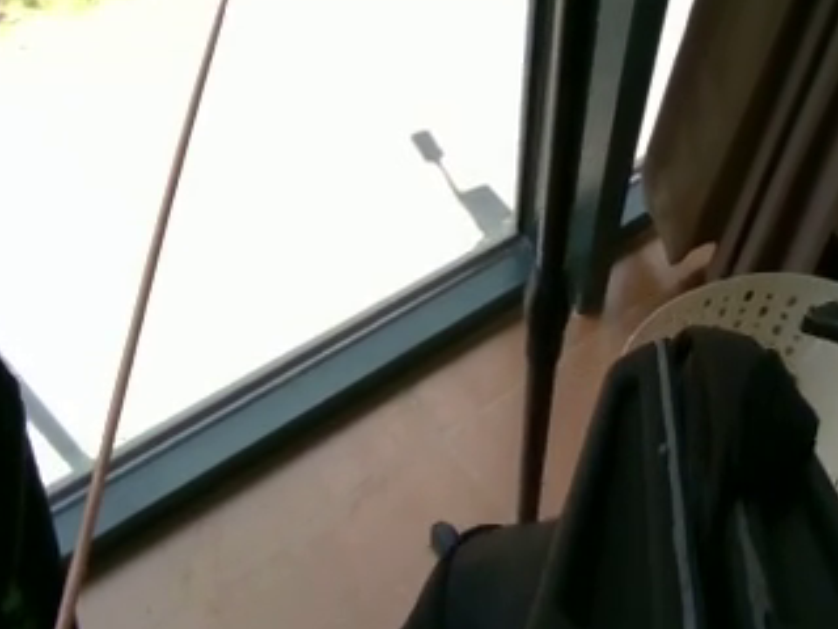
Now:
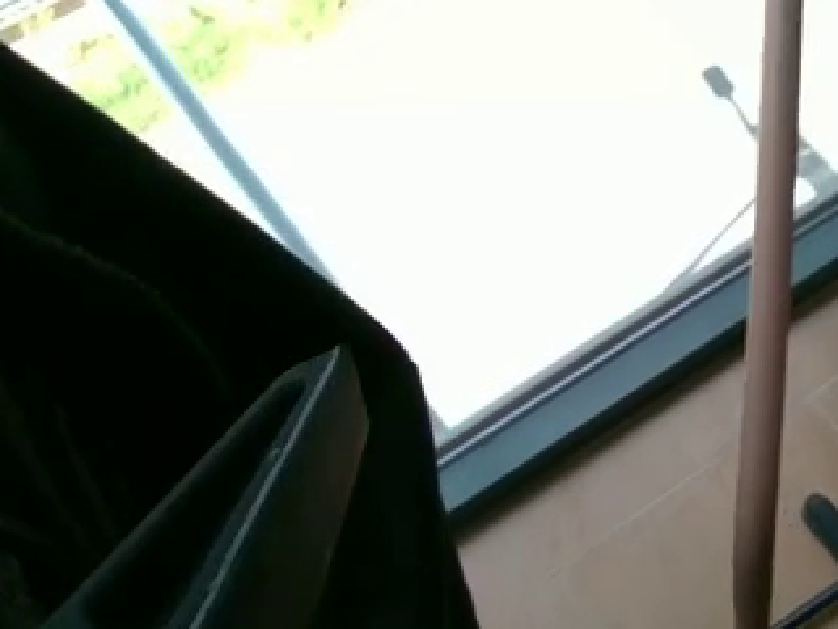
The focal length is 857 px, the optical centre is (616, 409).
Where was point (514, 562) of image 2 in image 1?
[147, 597]
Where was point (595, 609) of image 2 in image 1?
out of view
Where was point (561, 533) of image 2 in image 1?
[197, 568]
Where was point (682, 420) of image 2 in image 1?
[324, 458]
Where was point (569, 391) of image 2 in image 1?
[210, 431]
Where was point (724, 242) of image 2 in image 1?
[370, 295]
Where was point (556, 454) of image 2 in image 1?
[194, 492]
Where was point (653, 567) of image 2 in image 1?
[289, 595]
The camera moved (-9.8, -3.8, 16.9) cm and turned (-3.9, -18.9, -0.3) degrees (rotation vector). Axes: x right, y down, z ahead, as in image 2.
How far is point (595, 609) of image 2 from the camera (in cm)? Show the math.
Same point in image 1: out of view, so can't triangulate
Estimated depth ≈ 118.4 cm
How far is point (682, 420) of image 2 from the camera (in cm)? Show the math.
Same point in image 1: (324, 458)
Lens distortion: small
Without the rotation = (324, 458) rotated by (3.9, 18.9, 0.3) degrees = (617, 397)
Disparity in x = 617 - 682 = -65 px
Pixels from centre = 617 - 616 = 1 px
Depth = (focal length * move right - pixels from centre * move ahead) / disparity = (857 * (-9.8) - 1 * 16.9) / (-65) = (-8398.6 - 16.9) / (-65) = -8415.5 / (-65) = 129.5 cm
